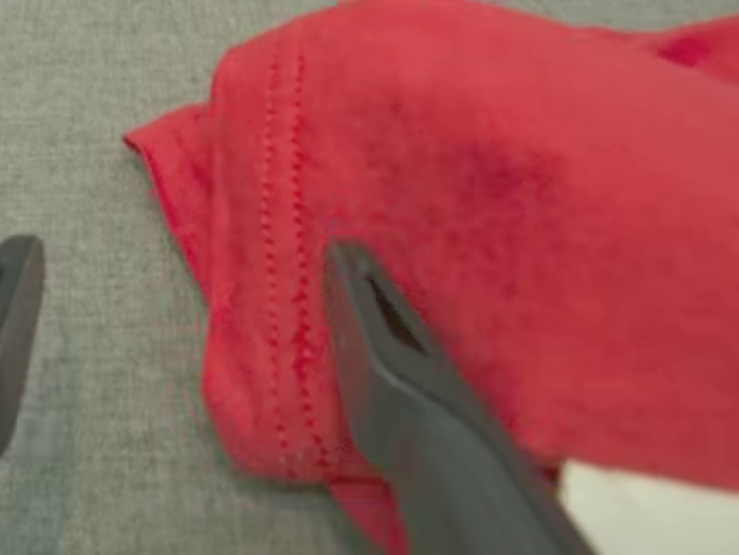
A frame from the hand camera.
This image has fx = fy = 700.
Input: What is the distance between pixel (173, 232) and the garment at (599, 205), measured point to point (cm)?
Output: 7.1 cm
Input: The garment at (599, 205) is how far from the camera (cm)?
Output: 9.4 cm
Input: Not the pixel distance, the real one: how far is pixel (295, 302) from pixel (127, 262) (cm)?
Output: 3.8 cm
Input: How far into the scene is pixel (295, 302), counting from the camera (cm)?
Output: 11.2 cm
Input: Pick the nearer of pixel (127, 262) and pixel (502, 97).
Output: pixel (502, 97)
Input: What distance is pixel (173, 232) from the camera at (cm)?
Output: 12.8 cm
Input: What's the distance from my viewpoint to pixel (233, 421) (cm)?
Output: 11.0 cm
